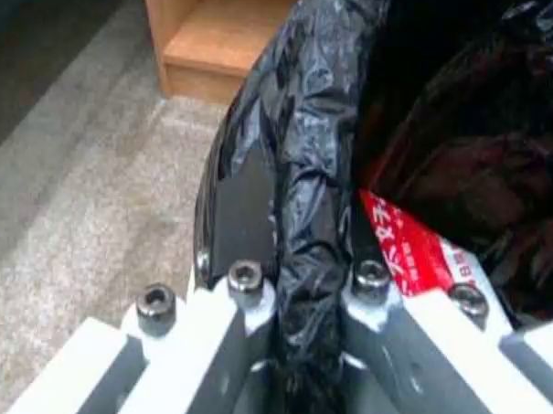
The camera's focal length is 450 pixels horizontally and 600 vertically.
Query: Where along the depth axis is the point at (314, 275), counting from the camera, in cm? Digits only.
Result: 9.4
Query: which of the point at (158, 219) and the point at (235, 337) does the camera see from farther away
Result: point at (158, 219)
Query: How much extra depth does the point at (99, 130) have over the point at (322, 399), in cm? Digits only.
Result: 61.5
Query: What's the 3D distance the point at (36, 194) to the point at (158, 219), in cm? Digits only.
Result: 20.1
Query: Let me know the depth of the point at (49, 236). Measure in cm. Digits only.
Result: 58.8
